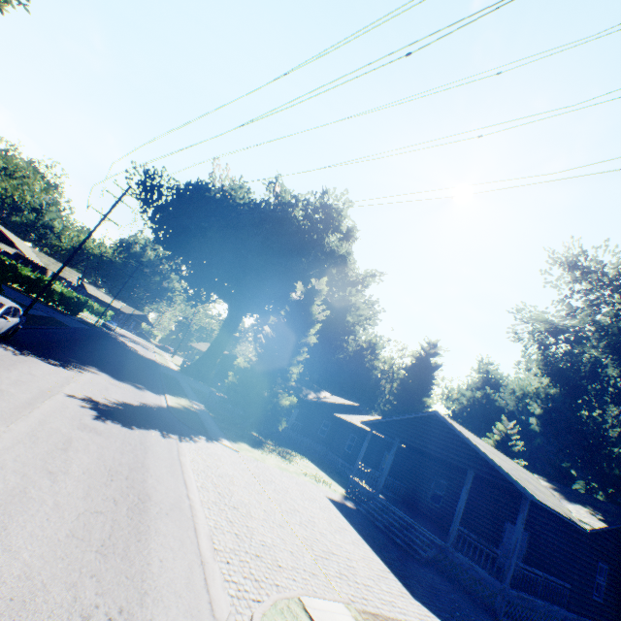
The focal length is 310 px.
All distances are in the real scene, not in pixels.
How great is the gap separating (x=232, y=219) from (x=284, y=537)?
39.6m

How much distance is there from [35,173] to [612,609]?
108131 millimetres

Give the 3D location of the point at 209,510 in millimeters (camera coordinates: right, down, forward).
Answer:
(-2584, 5107, 7914)

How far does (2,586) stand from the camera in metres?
3.55

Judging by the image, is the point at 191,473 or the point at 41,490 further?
the point at 191,473

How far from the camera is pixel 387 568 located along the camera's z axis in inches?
422

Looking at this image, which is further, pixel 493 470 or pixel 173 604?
pixel 493 470

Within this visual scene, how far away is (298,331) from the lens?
25484mm

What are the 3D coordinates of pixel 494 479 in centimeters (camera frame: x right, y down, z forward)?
(825, 760, 1393)

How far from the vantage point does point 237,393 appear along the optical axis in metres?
23.4

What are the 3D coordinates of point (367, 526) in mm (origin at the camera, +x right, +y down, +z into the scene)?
(2706, 10294, 14805)

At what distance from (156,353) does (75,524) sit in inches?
2281

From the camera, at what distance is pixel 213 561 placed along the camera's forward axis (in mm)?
6004

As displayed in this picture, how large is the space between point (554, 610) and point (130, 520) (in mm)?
17859

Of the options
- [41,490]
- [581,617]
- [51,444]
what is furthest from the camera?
[581,617]

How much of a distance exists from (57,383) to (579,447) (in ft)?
102

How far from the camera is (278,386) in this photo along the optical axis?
25859 millimetres

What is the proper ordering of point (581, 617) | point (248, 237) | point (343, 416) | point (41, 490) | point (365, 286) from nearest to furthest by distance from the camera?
point (41, 490)
point (581, 617)
point (343, 416)
point (248, 237)
point (365, 286)

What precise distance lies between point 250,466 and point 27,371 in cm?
958

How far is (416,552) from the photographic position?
1483 centimetres

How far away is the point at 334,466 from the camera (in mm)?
29766

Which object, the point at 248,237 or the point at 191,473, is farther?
the point at 248,237

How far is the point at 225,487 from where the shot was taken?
32.6ft
